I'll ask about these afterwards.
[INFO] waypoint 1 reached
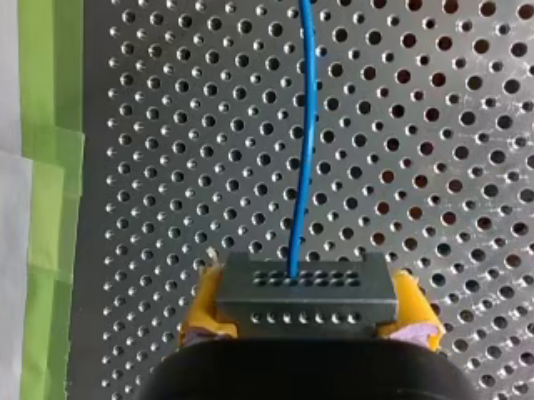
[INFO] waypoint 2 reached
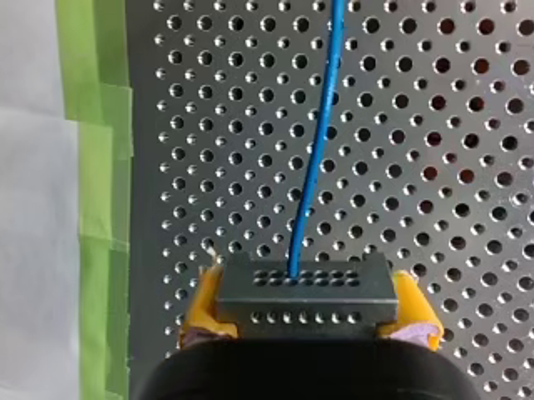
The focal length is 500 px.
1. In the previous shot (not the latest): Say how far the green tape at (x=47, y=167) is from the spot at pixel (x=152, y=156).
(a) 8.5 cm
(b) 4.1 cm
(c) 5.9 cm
a
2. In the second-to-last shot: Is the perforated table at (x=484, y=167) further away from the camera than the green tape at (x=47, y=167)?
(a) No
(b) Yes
a
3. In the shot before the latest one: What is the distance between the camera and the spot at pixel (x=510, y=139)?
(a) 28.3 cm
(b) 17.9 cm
a
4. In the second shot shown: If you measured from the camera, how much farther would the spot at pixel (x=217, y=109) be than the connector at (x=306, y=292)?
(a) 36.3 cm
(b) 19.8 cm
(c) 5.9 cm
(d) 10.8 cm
b
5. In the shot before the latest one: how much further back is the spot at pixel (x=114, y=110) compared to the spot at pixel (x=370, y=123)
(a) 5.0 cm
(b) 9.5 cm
a
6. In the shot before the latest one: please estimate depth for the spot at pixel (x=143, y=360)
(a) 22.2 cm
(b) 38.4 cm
b
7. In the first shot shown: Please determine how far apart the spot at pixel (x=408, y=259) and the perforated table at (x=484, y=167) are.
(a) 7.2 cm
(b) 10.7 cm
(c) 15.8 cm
a
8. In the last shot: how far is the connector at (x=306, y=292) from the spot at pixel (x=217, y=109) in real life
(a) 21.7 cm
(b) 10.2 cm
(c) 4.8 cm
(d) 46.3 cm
a
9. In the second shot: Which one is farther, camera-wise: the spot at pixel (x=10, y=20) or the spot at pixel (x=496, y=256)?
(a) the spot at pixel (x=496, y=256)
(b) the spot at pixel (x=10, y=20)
b
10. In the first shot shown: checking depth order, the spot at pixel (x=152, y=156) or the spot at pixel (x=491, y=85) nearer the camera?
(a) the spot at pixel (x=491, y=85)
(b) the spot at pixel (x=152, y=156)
a
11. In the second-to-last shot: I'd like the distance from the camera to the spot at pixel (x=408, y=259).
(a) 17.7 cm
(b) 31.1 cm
b
